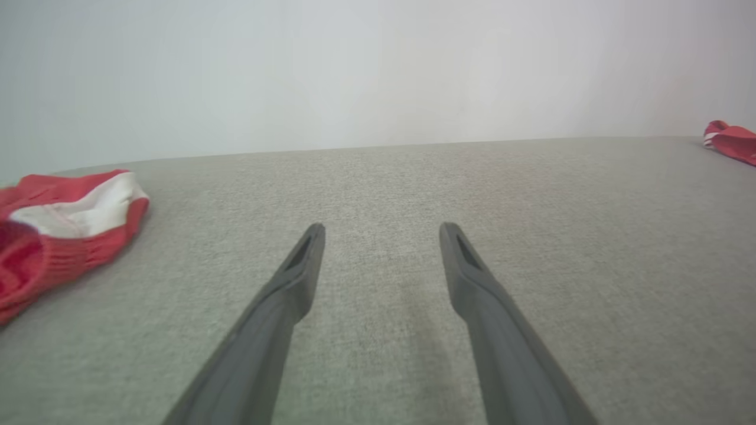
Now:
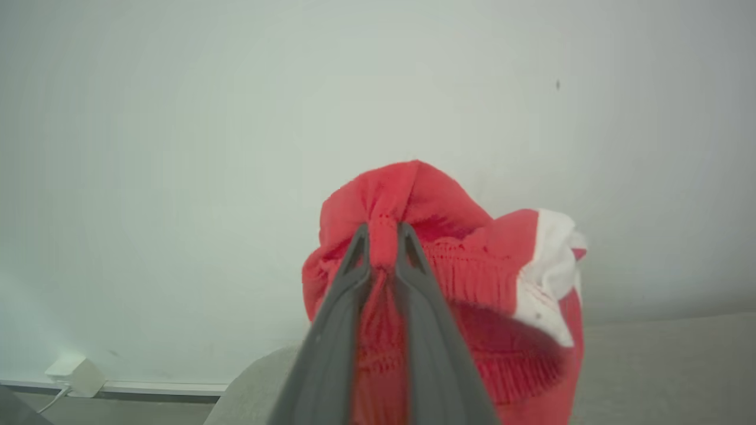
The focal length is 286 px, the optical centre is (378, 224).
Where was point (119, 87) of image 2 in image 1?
out of view
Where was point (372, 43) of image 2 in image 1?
out of view
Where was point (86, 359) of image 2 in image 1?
out of view
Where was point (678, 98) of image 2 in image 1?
out of view
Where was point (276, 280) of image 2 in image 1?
[68, 94]
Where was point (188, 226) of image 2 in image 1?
out of view
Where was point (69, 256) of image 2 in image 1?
out of view
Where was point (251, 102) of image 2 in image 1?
out of view
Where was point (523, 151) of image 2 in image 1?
out of view
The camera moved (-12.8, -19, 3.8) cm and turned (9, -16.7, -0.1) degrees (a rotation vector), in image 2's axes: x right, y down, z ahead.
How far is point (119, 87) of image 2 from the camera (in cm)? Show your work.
In image 1: out of view, so can't triangulate
Depth by eye ≈ 33.3 cm
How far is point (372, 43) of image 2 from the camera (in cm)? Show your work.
In image 1: out of view, so can't triangulate
Depth by eye ≈ 30.3 cm
